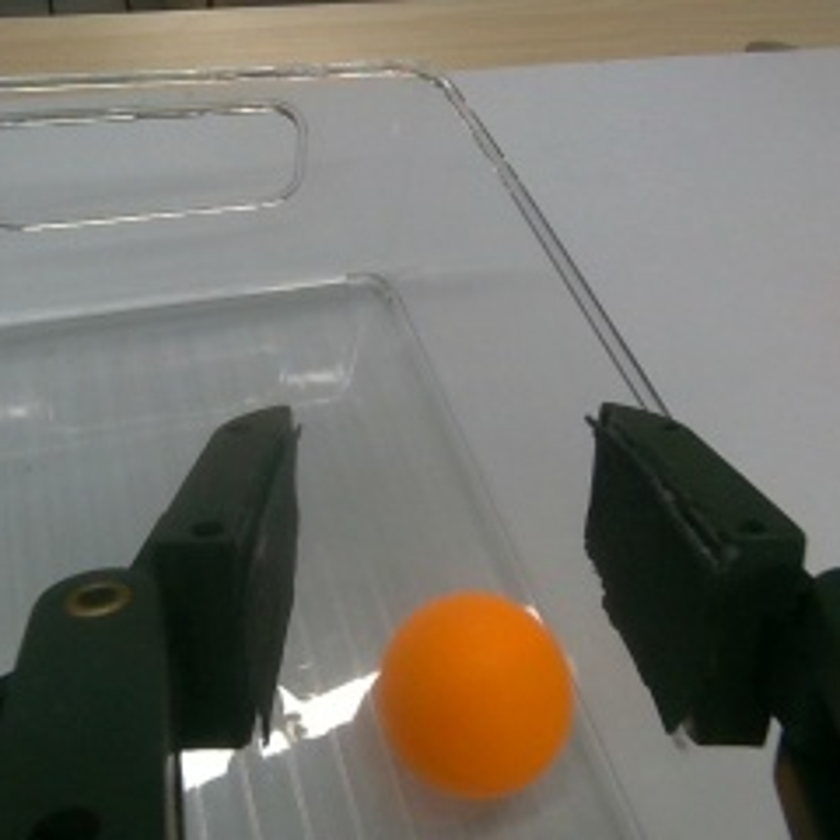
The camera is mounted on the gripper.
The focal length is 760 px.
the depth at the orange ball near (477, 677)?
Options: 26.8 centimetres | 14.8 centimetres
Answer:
14.8 centimetres
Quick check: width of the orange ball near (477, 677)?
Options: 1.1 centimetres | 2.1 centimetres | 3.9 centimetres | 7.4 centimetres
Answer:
3.9 centimetres
